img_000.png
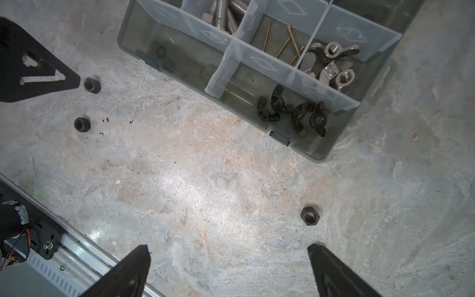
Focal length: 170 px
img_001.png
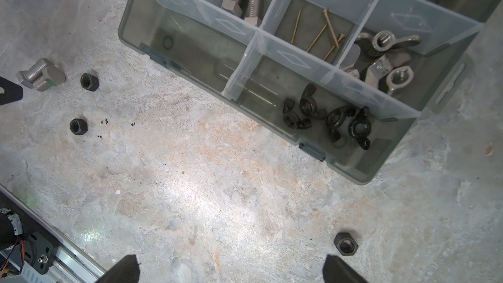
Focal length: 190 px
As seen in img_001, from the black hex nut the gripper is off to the left.
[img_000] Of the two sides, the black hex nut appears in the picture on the right.
